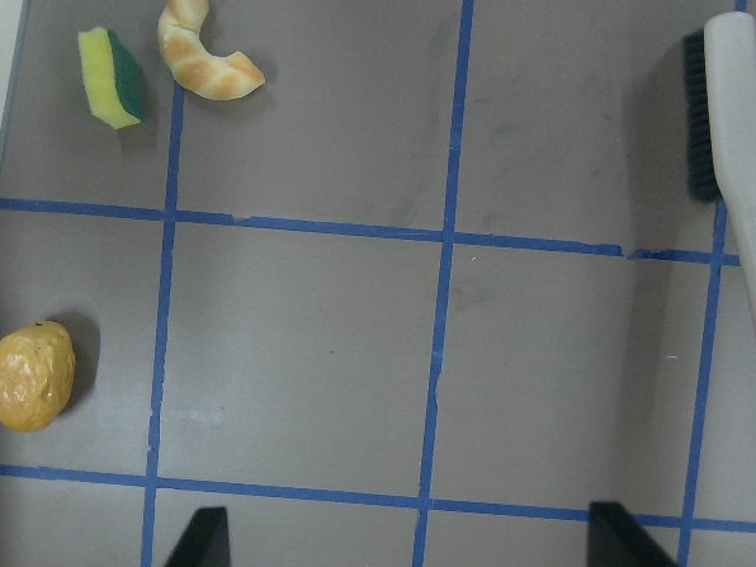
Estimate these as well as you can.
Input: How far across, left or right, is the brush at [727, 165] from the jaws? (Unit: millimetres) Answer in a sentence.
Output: The side-to-side move that centers the gripper on the brush at [727, 165] is 277 millimetres right.
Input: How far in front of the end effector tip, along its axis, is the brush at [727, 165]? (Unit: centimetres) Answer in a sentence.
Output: Depth-wise, along the approach, the brush at [727, 165] lies in front of the fingers by 31.6 centimetres.
